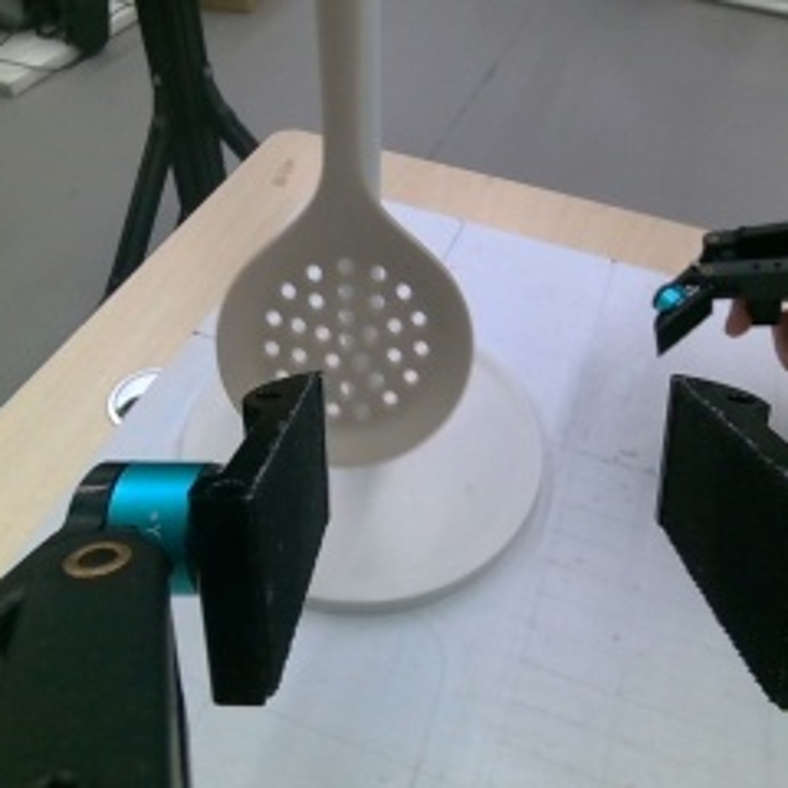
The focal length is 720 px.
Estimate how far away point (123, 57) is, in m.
2.022
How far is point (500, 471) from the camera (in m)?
0.408
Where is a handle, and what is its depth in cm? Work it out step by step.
Location: (352, 165)
Edge pixels: (323, 100), (379, 100)
Apparent size = 379 − 323 = 56 px
Actual size ≈ 2.1 cm
Distance = focal length × actual size / apparent size = 720 × 2.1 / 56 = 27.0 cm
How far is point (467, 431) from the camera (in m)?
0.426
